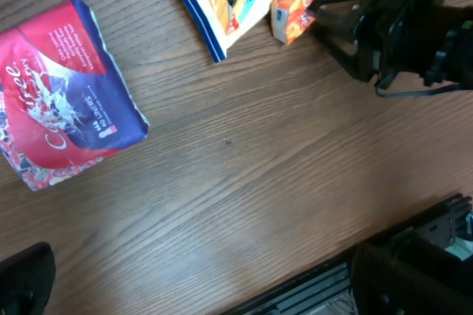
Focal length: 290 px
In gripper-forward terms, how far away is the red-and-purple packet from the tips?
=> 16.2 cm
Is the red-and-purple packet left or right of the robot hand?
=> left
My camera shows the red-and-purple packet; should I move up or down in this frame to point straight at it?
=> up
